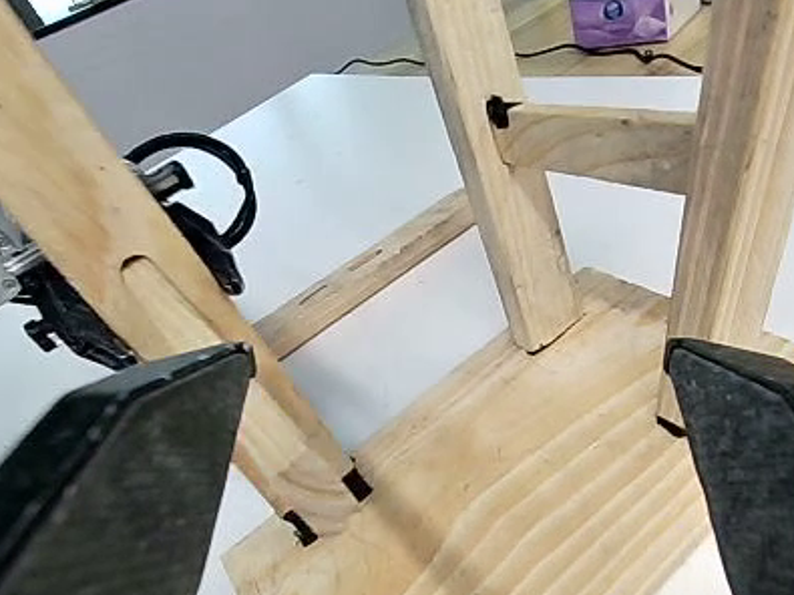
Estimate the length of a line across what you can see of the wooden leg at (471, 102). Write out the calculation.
Actual size ≈ 3.5 cm
Opposite edges: (444, 112), (520, 87)
Apparent size = √((520 − 444)² + (112 − 87)²) = 80 px
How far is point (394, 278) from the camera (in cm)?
46.7
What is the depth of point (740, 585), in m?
0.079
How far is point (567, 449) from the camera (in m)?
0.263
